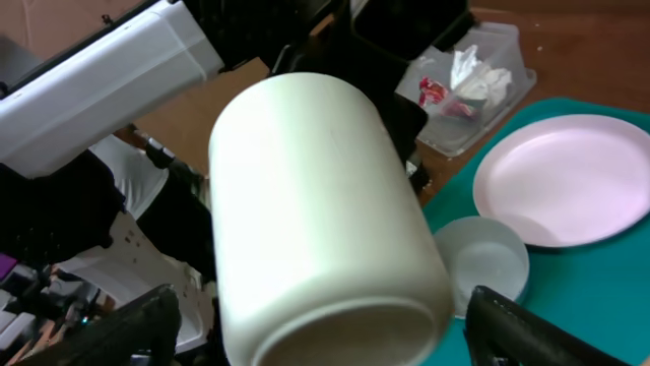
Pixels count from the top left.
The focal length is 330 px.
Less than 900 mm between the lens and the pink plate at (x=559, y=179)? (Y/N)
Y
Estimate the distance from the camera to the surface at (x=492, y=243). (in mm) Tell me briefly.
About 391 mm from the camera.
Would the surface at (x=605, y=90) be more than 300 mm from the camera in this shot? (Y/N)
Y
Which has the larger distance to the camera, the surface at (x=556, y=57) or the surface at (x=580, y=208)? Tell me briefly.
Probably the surface at (x=556, y=57).
